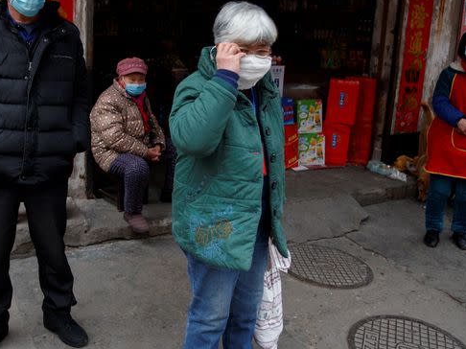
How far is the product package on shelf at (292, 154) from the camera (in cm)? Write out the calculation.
Edges: (293, 142), (293, 168)
Real size ≈ 30.6 cm
Size in the image = 168 - 142 = 26 px
Focal length ≈ 530 px
Depth = focal length · real size / size in the image = 530 · 30.6 / 26 = 623.8 cm
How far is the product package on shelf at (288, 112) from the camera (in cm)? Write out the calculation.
Edges: (288, 97), (290, 125)
Real size ≈ 32.0 cm
Size in the image = √((290 - 288)² + (125 - 97)²) = 28 px
Depth = focal length · real size / size in the image = 530 · 32.0 / 28 = 605.7 cm
